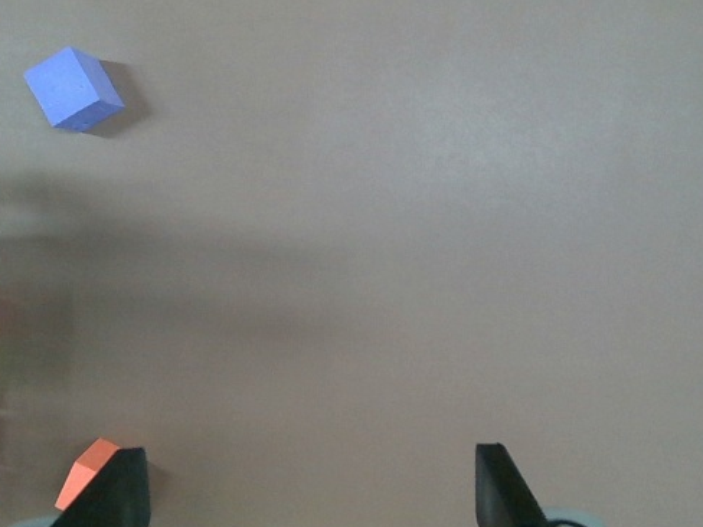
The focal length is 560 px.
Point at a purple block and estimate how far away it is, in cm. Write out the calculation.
Pixel: (77, 95)
Edges: (53, 55), (93, 125)
Apparent size = sqrt((93 - 53)^2 + (125 - 55)^2) = 81 px
Physical size ≈ 8.0 cm
Distance = focal length * physical size / apparent size = 560 * 8.0 / 81 = 55.3 cm
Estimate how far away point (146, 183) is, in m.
0.642
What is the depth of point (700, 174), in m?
0.606
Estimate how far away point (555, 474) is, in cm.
66.1
